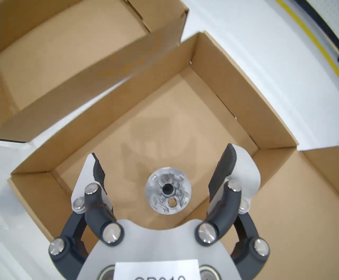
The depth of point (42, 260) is 7.2 in.
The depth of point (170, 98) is 8.9 in.
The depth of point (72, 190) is 7.8 in.
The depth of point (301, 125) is 10.5 in.
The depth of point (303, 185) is 5.7 in.
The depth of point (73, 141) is 7.1 in.
